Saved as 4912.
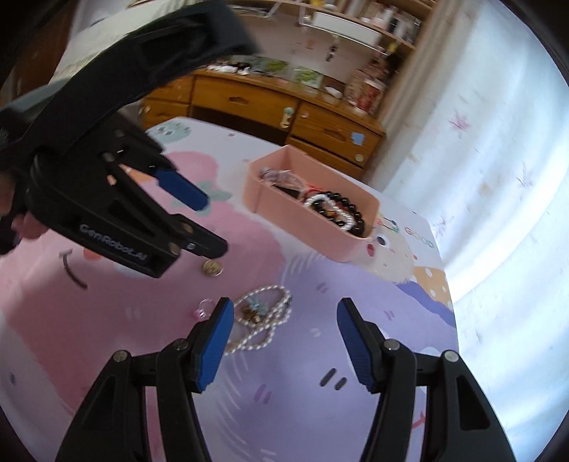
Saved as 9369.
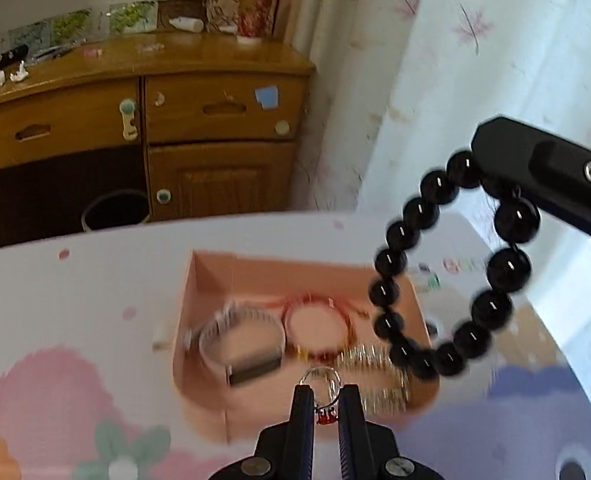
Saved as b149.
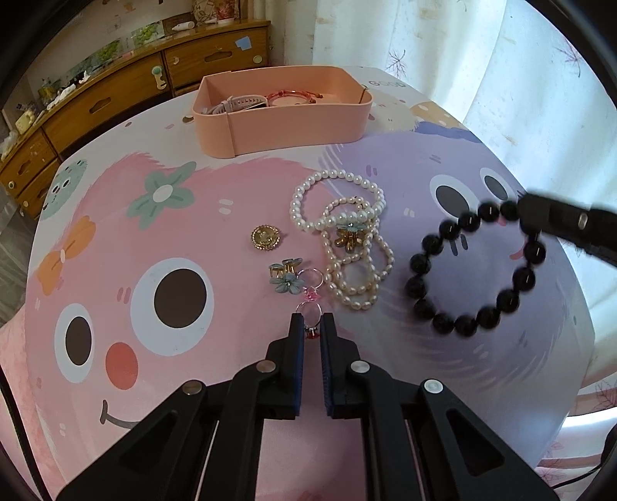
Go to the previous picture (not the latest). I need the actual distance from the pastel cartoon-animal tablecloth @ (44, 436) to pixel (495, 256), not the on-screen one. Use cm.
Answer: Roughly 28.5 centimetres.
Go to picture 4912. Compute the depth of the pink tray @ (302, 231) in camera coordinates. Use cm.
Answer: Roughly 25.7 centimetres.
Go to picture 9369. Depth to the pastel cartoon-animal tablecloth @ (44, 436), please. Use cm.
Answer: Roughly 18.3 centimetres.
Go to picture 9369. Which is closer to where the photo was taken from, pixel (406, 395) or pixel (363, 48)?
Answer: Pixel (406, 395).
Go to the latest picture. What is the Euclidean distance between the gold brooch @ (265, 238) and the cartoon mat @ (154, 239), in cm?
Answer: Roughly 9.1 centimetres.
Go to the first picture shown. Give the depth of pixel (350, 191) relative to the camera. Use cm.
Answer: Roughly 32.6 centimetres.
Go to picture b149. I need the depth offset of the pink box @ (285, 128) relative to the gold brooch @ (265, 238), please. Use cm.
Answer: Roughly 2.5 centimetres.
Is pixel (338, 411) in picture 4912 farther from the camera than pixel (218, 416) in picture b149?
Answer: Yes.
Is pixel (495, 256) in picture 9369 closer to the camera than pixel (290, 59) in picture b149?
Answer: Yes.
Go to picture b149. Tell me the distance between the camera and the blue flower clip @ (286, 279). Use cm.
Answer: Roughly 14.8 centimetres.
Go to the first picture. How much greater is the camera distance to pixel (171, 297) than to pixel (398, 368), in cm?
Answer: Roughly 11.5 centimetres.
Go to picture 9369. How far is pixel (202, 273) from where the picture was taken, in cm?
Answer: Roughly 28.1 centimetres.
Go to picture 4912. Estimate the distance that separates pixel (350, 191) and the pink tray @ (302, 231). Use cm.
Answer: Roughly 12.7 centimetres.
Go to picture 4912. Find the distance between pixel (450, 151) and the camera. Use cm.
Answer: Roughly 37.1 centimetres.
